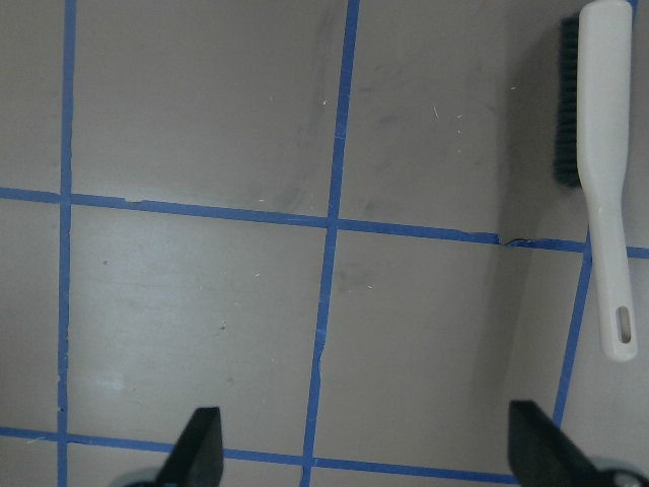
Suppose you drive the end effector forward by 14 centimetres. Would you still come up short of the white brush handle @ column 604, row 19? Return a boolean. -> True
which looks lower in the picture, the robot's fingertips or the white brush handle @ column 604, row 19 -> The robot's fingertips.
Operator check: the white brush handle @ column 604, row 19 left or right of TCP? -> Right.
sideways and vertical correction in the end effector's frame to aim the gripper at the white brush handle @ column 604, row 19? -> Right: 19.8 centimetres, up: 20.9 centimetres.
